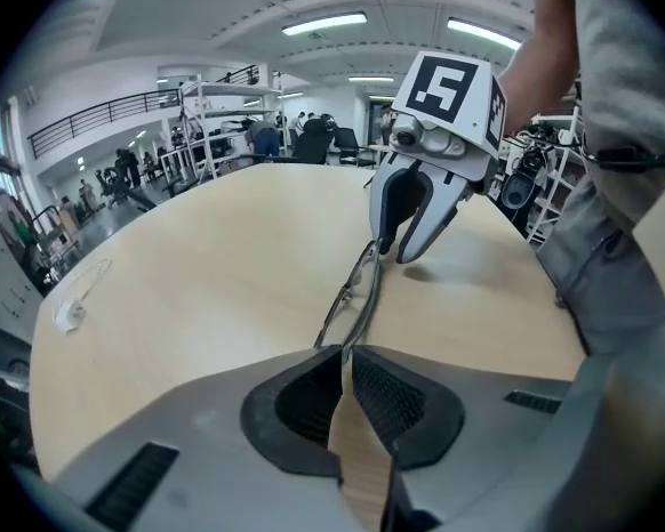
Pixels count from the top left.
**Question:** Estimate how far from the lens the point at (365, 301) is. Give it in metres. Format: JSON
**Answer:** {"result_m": 0.166}

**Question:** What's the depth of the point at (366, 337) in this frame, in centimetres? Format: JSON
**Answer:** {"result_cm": 13.9}

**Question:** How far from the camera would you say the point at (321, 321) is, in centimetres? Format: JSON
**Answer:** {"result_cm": 15.2}

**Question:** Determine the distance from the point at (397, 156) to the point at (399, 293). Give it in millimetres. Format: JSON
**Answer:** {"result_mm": 151}

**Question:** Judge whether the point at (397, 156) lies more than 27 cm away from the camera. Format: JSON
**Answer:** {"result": false}

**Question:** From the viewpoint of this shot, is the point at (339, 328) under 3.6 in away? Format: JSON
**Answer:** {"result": false}

